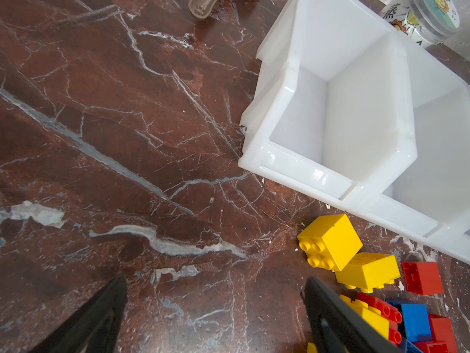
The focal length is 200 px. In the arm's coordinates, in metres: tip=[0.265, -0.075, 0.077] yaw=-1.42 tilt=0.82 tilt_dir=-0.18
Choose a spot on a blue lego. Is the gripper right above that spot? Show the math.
Blue lego: pixel (414, 329)
Going straight down, the gripper lands at: (182, 269)
Offset right in the picture: about 0.242 m
Offset up in the picture: about -0.063 m
Picture right, in the arm's axes = (cos(yaw), sin(yaw)) = (cos(-1.42), sin(-1.42)) = (0.150, -0.989)
Picture up, in the arm's axes = (-sin(yaw), cos(yaw)) = (0.989, 0.150)
Move = offset right * picture right + offset up * picture up = 0.242 * (0.150, -0.989) + (-0.063) * (0.989, 0.150) = (-0.026, -0.249) m
New position = tip + move = (0.265, -0.075) + (-0.026, -0.249) = (0.239, -0.324) m
Distance to move = sqrt((-0.026)^2 + (-0.249)^2) = 0.250 m
Lined up (within 0.02 m)? 0.250 >= 0.02, so no
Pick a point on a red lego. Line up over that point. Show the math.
Red lego: pixel (422, 277)
Going straight down, the gripper lands at: (182, 269)
Offset right in the picture: about 0.273 m
Offset up in the picture: about -0.019 m
Picture right, in the arm's axes = (cos(yaw), sin(yaw)) = (cos(-1.42), sin(-1.42)) = (0.150, -0.989)
Picture up, in the arm's axes = (-sin(yaw), cos(yaw)) = (0.989, 0.150)
Move = offset right * picture right + offset up * picture up = 0.273 * (0.150, -0.989) + (-0.019) * (0.989, 0.150) = (0.022, -0.273) m
New position = tip + move = (0.265, -0.075) + (0.022, -0.273) = (0.287, -0.348) m
Distance to move = sqrt(0.022^2 + (-0.273)^2) = 0.274 m
Lined up already (within 0.02 m)? 0.274 >= 0.02, so no
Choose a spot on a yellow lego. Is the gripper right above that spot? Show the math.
Yellow lego: pixel (330, 241)
Going straight down, the gripper lands at: (182, 269)
Offset right in the picture: about 0.124 m
Offset up in the picture: about 0.019 m
Picture right, in the arm's axes = (cos(yaw), sin(yaw)) = (cos(-1.42), sin(-1.42)) = (0.150, -0.989)
Picture up, in the arm's axes = (-sin(yaw), cos(yaw)) = (0.989, 0.150)
Move = offset right * picture right + offset up * picture up = 0.124 * (0.150, -0.989) + 0.019 * (0.989, 0.150) = (0.037, -0.120) m
New position = tip + move = (0.265, -0.075) + (0.037, -0.120) = (0.302, -0.195) m
Distance to move = sqrt(0.037^2 + (-0.120)^2) = 0.126 m
Lined up (within 0.02 m)? 0.126 >= 0.02, so no
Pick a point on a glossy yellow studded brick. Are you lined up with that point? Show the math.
Glossy yellow studded brick: pixel (369, 313)
Going straight down, the gripper lands at: (182, 269)
Offset right in the picture: about 0.158 m
Offset up in the picture: about -0.037 m
Picture right, in the arm's axes = (cos(yaw), sin(yaw)) = (cos(-1.42), sin(-1.42)) = (0.150, -0.989)
Picture up, in the arm's axes = (-sin(yaw), cos(yaw)) = (0.989, 0.150)
Move = offset right * picture right + offset up * picture up = 0.158 * (0.150, -0.989) + (-0.037) * (0.989, 0.150) = (-0.013, -0.162) m
New position = tip + move = (0.265, -0.075) + (-0.013, -0.162) = (0.252, -0.237) m
Distance to move = sqrt((-0.013)^2 + (-0.162)^2) = 0.163 m
Lined up (within 0.02 m)? 0.163 >= 0.02, so no
